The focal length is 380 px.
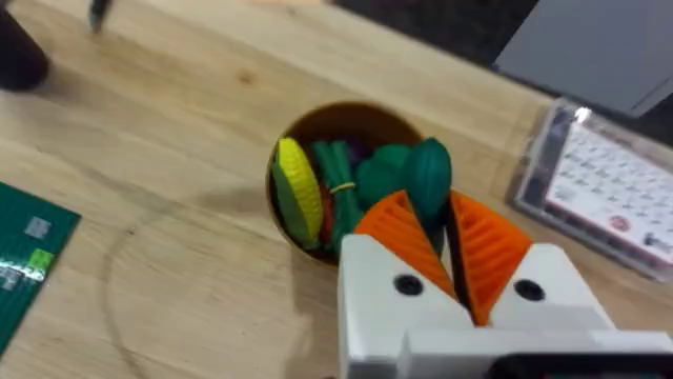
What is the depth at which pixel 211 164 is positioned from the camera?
1.252ft

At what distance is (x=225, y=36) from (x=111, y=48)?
11.3 cm

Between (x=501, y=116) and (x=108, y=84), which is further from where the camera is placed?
(x=501, y=116)

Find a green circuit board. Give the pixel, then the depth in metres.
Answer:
[25,267], 0.341 metres

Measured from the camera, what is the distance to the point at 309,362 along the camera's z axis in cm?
36.1

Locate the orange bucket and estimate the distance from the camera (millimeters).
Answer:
(281, 215), 304 millimeters

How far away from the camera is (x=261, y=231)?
1.235 feet

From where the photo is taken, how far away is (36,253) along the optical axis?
0.34 metres

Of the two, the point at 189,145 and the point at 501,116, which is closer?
the point at 189,145

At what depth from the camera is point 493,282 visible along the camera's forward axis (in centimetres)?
12.0

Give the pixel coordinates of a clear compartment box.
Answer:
[604, 190]

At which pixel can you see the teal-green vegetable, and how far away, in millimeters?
(430, 176), 170 millimeters

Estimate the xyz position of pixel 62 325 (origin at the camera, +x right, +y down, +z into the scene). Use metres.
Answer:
(-0.240, 0.117, 0.339)

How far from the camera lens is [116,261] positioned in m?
0.35

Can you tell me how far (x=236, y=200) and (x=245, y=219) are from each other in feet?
0.07

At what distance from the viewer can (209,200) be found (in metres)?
0.38

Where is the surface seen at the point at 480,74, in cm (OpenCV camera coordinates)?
(16.7, -13.6, 43.7)

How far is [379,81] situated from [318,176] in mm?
151

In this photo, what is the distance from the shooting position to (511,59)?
139.6 cm

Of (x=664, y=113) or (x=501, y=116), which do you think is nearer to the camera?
(x=501, y=116)

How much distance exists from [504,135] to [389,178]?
0.20 metres
